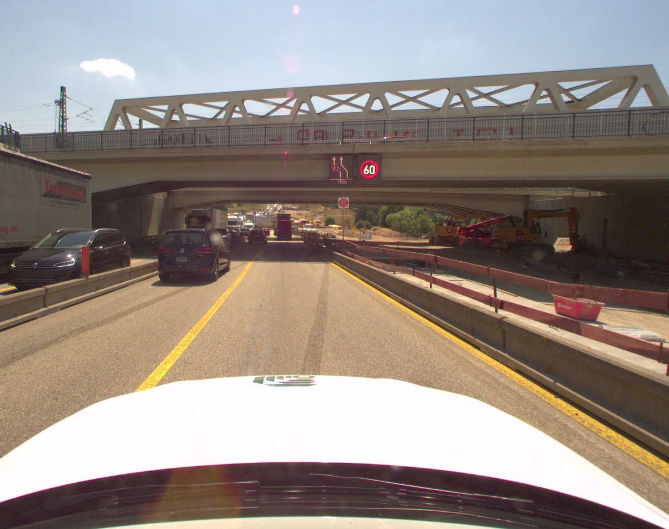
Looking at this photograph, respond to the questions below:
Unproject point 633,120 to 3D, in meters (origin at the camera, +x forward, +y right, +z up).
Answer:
(32.27, 22.67, 11.11)

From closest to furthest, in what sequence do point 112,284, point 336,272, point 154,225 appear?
point 112,284 → point 336,272 → point 154,225

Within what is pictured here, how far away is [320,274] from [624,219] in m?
35.4

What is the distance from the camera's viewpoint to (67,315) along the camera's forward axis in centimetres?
646

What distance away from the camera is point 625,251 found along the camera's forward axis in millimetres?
37811

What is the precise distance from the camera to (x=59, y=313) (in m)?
6.67

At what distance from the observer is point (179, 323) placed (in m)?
6.09

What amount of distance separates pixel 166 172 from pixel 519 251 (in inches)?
1107

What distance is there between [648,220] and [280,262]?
33.3m

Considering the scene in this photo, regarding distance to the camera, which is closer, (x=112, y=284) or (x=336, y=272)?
(x=112, y=284)

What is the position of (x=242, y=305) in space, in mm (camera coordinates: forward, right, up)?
(7888, -1966, -845)

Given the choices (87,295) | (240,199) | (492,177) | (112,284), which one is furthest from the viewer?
(240,199)

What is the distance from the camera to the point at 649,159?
21.8 m

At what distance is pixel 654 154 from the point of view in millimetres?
21508

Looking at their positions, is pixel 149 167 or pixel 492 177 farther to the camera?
pixel 149 167

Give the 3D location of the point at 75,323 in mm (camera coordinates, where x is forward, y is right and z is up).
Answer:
(5927, -4363, -992)

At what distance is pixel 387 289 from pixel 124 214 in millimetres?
38543

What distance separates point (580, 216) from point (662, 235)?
579cm

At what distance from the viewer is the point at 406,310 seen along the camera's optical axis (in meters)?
7.85

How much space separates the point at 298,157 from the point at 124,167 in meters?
12.7

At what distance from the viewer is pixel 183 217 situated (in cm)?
6409

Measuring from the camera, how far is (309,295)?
368 inches

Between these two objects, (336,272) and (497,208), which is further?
(497,208)
